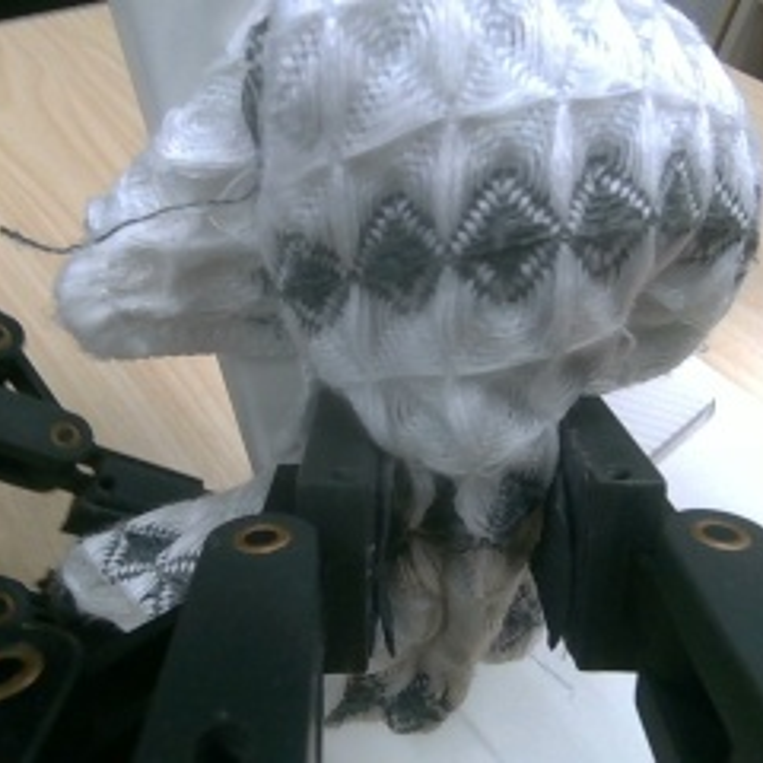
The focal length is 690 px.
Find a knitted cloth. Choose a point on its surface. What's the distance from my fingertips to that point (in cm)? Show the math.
Where the fingertips would meet: at (444, 422), depth ≈ 11.2 cm
Knitted cloth: at (449, 173), depth ≈ 6.3 cm
Ahead = object depth − fingertip depth = 6.3 − 11.2 = -4.9 cm
Right of the fingertips ≈ -0.3 cm
Down from the fingertips ≈ -2.6 cm
Straight-line distance = √(ahead² + right² + down²) = √((-4.9)² + (-0.3)² + (-2.6)²) = 5.6 cm
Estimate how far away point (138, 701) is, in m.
0.061
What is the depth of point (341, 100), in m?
0.064
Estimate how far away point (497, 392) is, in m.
0.073
